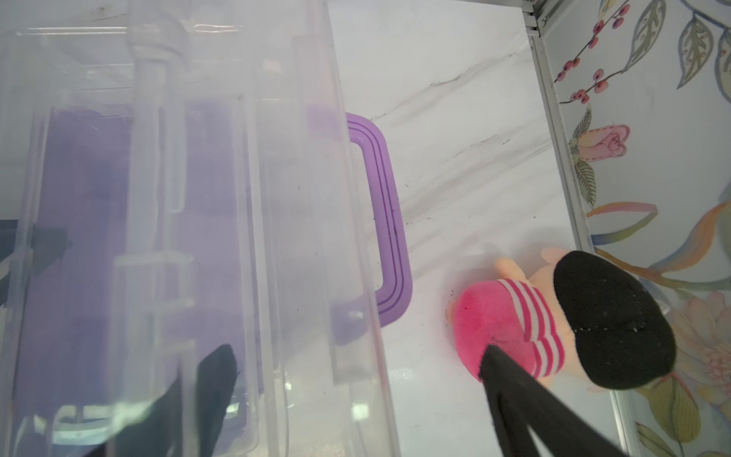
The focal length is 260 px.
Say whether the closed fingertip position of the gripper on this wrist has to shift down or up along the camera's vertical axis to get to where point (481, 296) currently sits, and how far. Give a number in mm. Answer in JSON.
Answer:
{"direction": "down", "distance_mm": 21}

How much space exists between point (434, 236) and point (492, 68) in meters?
0.260

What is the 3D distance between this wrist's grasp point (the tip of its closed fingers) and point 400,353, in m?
0.198

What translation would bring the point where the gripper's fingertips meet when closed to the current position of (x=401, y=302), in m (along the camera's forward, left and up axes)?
(0.087, -0.034, -0.007)

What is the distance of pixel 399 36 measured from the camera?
0.366m

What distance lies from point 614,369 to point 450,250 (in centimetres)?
16.0

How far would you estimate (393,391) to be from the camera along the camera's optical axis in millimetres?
257

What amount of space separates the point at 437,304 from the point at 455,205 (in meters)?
0.112

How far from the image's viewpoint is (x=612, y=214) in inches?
13.93

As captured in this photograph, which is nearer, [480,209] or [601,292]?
[601,292]

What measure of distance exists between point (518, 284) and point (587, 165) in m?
0.271

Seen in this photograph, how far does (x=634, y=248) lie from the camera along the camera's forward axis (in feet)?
1.085

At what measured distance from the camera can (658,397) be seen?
288mm

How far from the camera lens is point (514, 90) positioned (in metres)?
0.369

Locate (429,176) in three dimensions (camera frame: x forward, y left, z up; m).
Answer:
(0.319, -0.093, 0.047)

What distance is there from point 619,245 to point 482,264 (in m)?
0.215

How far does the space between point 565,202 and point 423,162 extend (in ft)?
0.675

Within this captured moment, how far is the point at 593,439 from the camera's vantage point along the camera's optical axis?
2.22 inches

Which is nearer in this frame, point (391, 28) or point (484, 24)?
point (391, 28)

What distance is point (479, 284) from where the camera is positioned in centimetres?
25.6

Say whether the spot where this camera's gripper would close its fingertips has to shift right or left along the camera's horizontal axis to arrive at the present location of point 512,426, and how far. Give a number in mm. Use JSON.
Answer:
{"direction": "right", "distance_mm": 50}

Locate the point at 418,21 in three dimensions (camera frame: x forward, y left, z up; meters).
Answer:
(0.378, -0.094, 0.269)

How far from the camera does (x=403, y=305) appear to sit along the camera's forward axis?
18.1 centimetres

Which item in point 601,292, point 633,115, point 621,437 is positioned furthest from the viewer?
point 633,115

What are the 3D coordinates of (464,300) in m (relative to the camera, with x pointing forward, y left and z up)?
(0.252, -0.108, -0.078)

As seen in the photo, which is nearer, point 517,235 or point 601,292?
point 601,292

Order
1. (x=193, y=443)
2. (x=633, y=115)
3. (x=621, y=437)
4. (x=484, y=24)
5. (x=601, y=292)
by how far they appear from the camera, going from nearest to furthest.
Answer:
(x=193, y=443) < (x=601, y=292) < (x=621, y=437) < (x=633, y=115) < (x=484, y=24)
